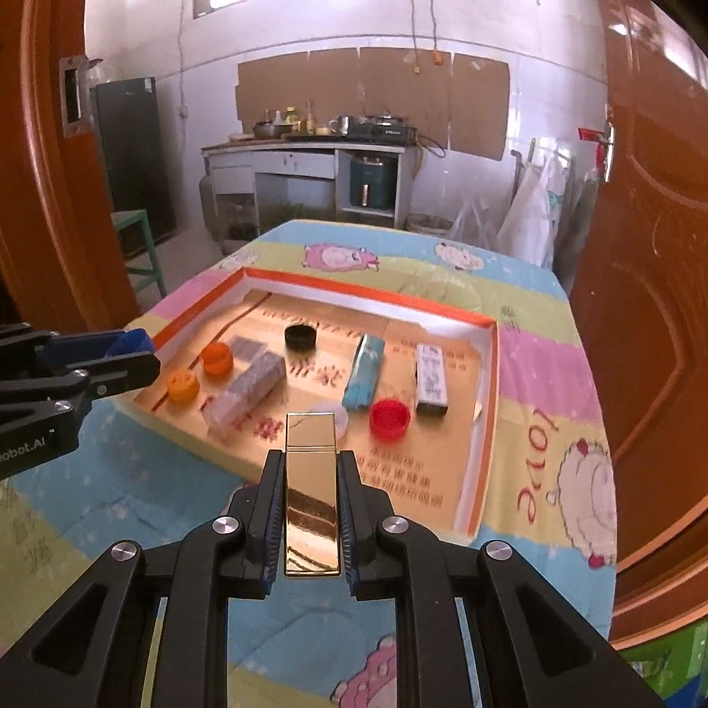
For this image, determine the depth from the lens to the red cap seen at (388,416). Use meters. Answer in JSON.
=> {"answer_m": 0.243}
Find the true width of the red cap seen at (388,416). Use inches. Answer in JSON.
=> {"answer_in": 1.2}
